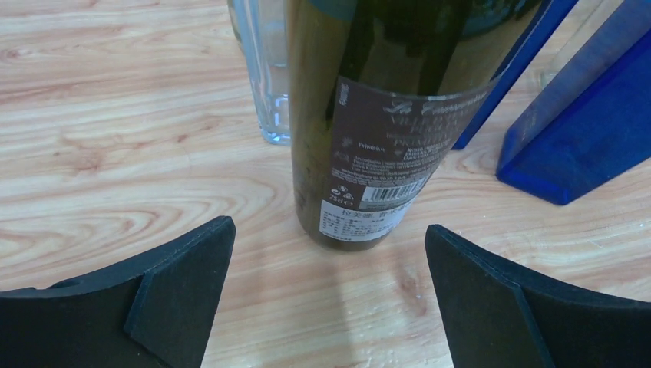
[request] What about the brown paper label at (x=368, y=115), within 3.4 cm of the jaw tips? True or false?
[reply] false
